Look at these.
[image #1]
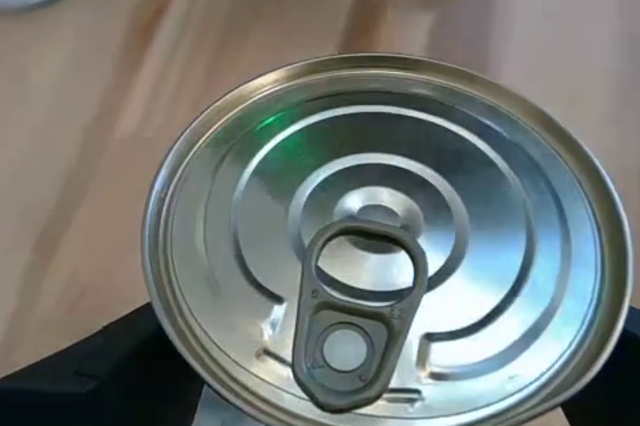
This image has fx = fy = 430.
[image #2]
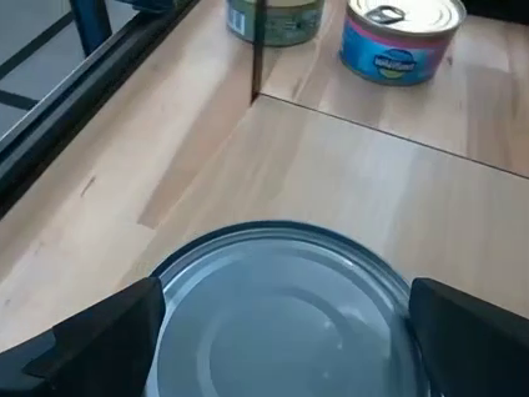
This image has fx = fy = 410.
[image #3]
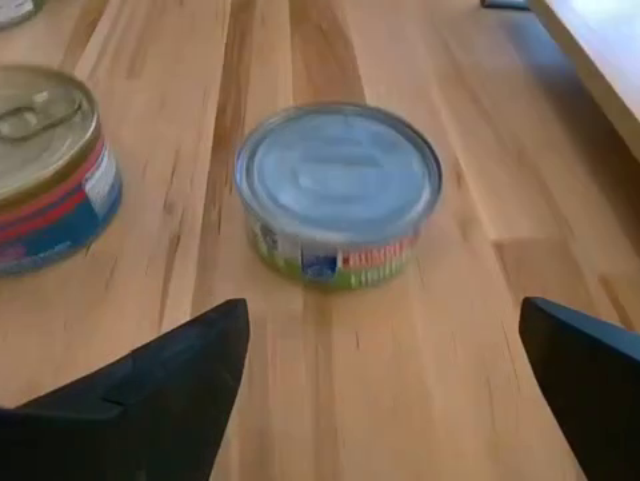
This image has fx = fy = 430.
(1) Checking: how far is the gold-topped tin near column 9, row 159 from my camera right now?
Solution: approximately 6 in
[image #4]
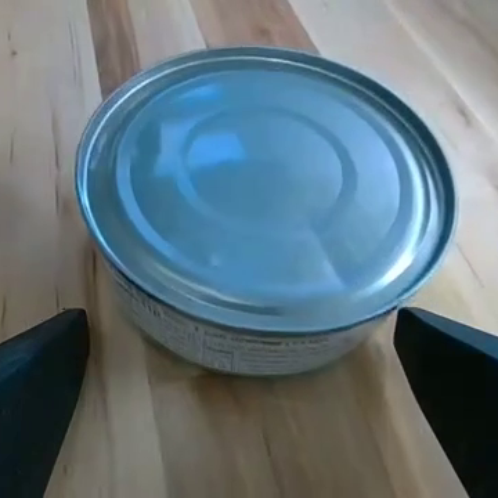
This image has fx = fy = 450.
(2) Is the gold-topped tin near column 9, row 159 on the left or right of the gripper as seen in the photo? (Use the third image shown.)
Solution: left
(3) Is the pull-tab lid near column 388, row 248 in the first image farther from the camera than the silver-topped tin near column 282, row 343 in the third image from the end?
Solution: nope
